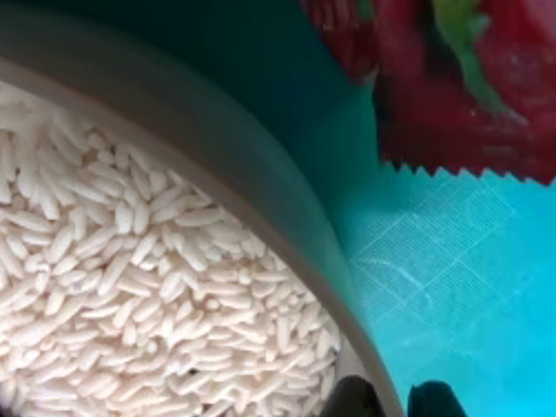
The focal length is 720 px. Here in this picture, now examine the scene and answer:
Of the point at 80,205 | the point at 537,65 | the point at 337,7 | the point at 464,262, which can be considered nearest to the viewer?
the point at 537,65

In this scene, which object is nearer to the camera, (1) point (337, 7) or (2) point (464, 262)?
(1) point (337, 7)

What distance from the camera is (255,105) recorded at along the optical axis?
105 millimetres

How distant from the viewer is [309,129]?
0.350ft

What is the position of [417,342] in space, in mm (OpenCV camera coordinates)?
(25, 24, 126)

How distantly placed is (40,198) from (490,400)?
0.086 m

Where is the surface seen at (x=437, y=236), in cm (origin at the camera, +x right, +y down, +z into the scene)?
(2.6, 0.4, 11.5)

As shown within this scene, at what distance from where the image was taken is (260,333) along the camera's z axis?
0.105 metres

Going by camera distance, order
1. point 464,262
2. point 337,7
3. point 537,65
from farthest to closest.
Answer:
1. point 464,262
2. point 337,7
3. point 537,65

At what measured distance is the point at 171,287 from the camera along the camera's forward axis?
10.1cm

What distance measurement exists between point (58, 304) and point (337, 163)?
4.3 cm

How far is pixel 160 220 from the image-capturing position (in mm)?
96

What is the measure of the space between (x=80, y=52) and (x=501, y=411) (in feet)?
0.319

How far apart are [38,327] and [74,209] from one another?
18 millimetres

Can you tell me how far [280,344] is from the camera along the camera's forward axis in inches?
4.21

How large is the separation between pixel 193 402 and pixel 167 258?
0.025m

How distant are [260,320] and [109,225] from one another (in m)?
0.025

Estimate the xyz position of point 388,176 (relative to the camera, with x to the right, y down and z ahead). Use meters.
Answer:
(0.017, -0.005, 0.110)

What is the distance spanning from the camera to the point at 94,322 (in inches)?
4.04

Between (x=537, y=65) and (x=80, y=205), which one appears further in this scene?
(x=80, y=205)

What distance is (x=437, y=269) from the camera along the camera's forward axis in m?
0.118

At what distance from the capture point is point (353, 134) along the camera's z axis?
106mm
